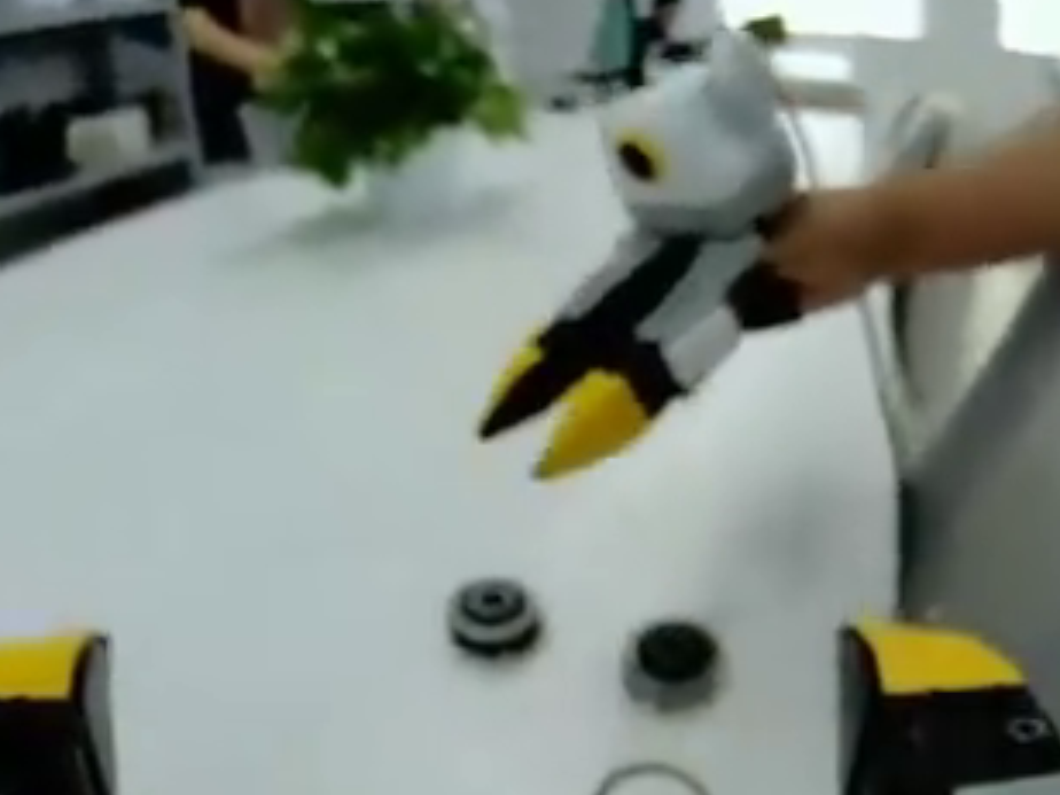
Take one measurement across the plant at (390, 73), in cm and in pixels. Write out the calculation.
True size: about 28.3 cm
Opposite edges: (272, 107), (484, 47)
Size in pixels = sqrt((484 - 272)^2 + (107 - 47)^2) = 220 px
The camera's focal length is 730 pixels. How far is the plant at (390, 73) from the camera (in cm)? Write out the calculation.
Depth = focal length * true size / size in pixels = 730 * 28.3 / 220 = 93.9 cm
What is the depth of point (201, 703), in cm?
28.1
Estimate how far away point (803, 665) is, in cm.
27.1
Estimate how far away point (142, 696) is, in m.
0.282
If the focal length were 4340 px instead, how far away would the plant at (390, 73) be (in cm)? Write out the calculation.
Depth = focal length * true size / size in pixels = 4340 * 28.3 / 220 = 558.3 cm
